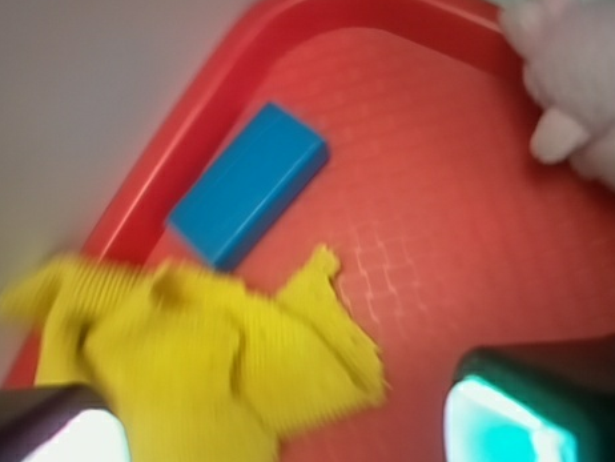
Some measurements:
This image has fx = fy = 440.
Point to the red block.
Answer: Not found.
